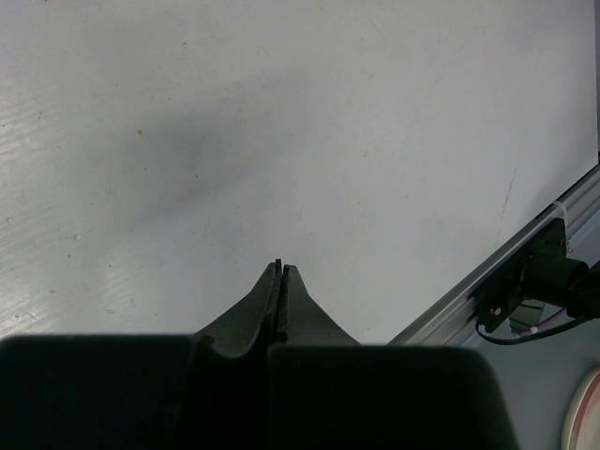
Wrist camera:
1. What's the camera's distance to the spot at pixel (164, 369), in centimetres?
3
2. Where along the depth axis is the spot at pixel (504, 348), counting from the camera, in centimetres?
51
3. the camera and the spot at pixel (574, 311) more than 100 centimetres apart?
no
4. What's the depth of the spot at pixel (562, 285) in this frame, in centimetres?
43
